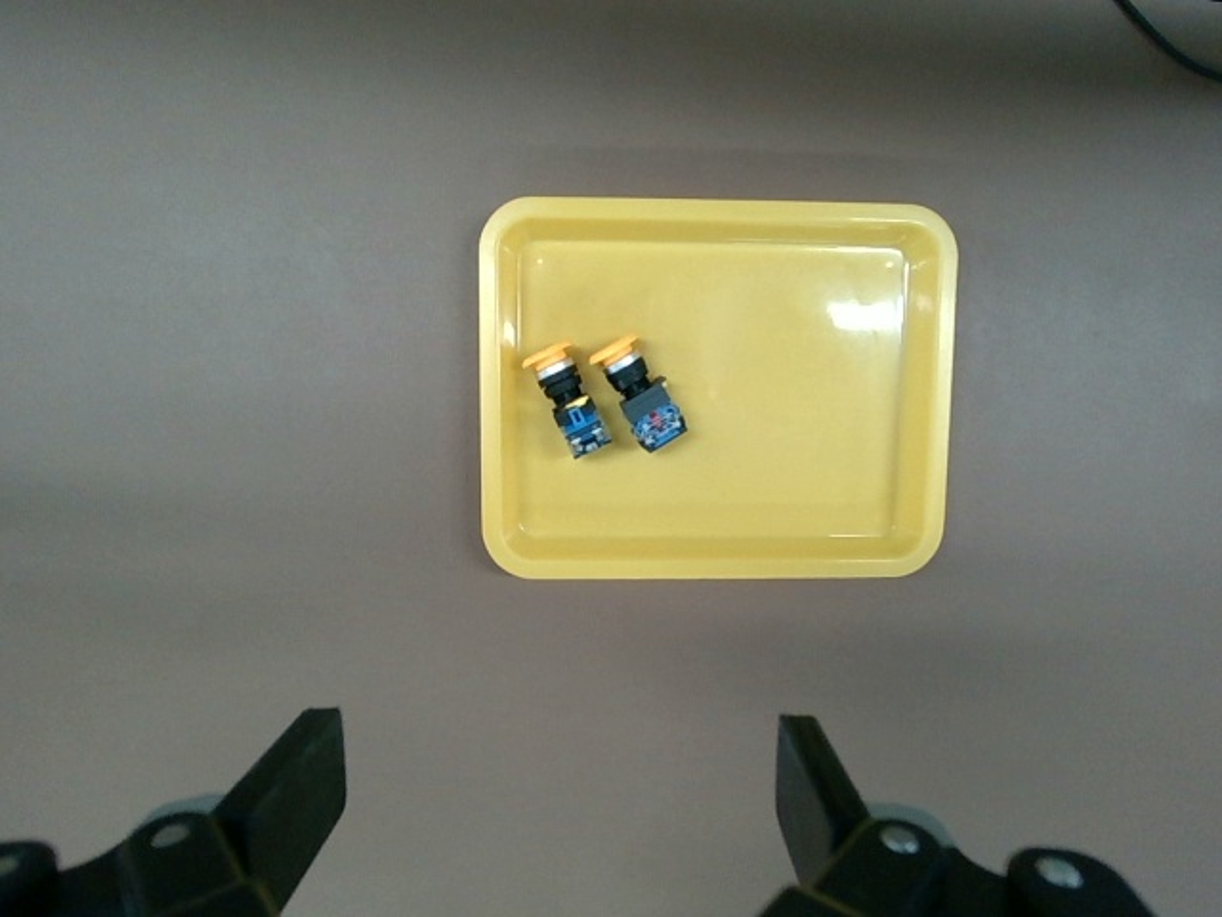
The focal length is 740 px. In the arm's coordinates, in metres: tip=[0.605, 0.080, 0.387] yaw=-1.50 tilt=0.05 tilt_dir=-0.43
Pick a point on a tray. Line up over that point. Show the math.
Tray: pixel (802, 554)
Going straight down, the gripper lands at: (584, 504)
Gap right in the image ≈ 0.159 m
Gap up in the image ≈ -0.037 m
Image right, in the arm's axes = (cos(yaw), sin(yaw)) = (cos(-1.50), sin(-1.50)) = (0.071, -0.997)
Image up, in the arm's axes = (-sin(yaw), cos(yaw)) = (0.997, 0.071)
Move = gap right × image right + gap up × image up = 0.159 × (0.071, -0.997) + (-0.037) × (0.997, 0.071) = (-0.026, -0.161) m
Goal = tip + move = (0.605, 0.080) + (-0.026, -0.161) = (0.579, -0.081) m
Distance to move = √((-0.026)² + (-0.161)²) = 0.163 m
Lined up before moving (within 0.02 m)? 0.163 ≥ 0.02, so no
